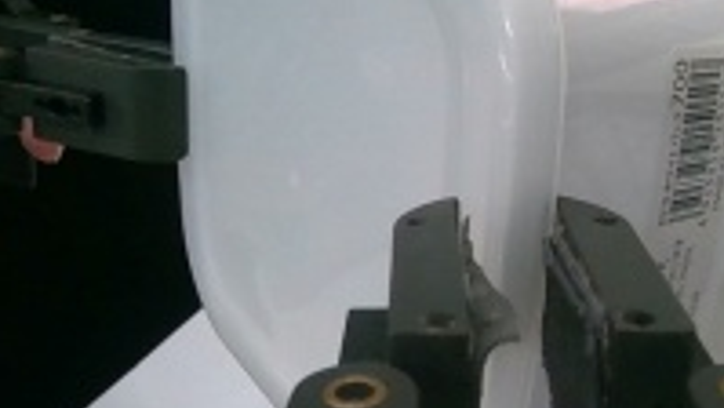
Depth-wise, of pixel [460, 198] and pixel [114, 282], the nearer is pixel [460, 198].
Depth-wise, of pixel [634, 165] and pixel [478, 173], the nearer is pixel [478, 173].
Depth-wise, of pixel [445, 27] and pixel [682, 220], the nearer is pixel [445, 27].
